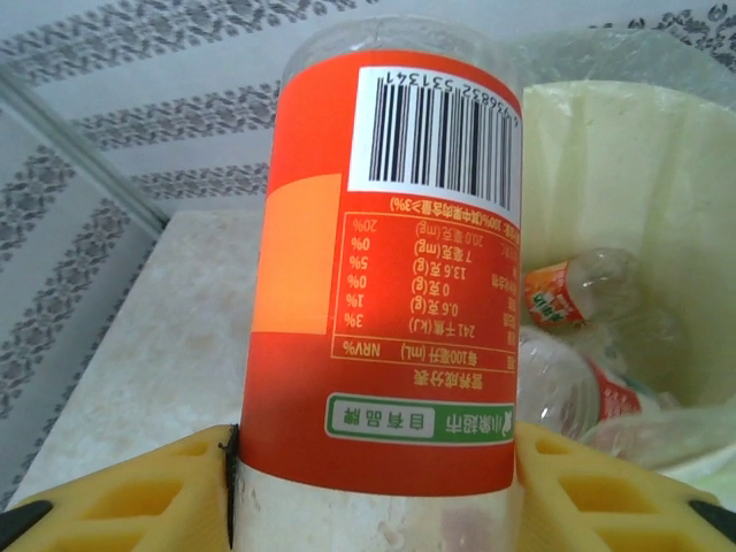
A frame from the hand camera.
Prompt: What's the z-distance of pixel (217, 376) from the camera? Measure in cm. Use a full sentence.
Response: The camera is separated from pixel (217, 376) by 65.7 cm.

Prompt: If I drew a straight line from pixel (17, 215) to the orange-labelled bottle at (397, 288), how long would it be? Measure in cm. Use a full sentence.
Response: Taking depth into account, pixel (17, 215) and the orange-labelled bottle at (397, 288) are 86.8 cm apart.

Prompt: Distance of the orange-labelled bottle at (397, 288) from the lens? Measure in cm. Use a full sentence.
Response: The orange-labelled bottle at (397, 288) lies at roughly 7.3 cm from the camera.

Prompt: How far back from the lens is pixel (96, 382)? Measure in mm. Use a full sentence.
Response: Pixel (96, 382) has a depth from the camera of 738 mm.

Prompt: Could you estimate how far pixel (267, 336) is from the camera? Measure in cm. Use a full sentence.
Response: Along the camera's viewing axis, pixel (267, 336) is 8.0 cm out.

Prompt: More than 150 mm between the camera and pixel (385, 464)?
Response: No

